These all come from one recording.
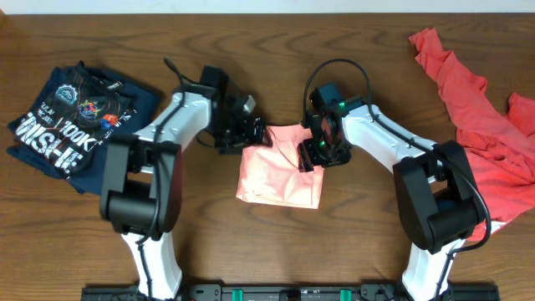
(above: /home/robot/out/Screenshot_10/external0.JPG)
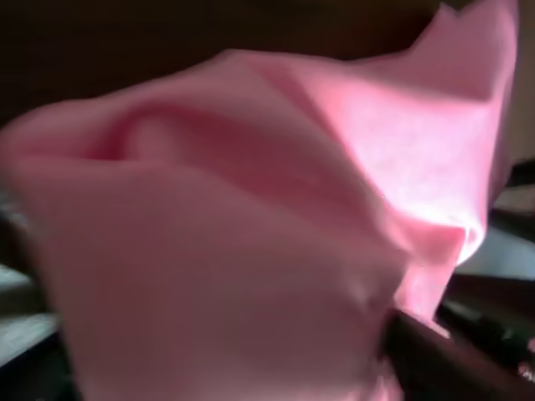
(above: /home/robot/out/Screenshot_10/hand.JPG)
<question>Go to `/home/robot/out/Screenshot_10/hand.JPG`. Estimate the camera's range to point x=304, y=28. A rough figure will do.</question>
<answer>113 mm.</answer>
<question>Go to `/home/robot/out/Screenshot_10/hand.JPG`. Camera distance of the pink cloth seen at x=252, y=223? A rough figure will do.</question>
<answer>94 mm.</answer>
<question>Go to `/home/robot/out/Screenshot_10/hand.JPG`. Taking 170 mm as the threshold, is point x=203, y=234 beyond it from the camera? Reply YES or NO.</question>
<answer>NO.</answer>
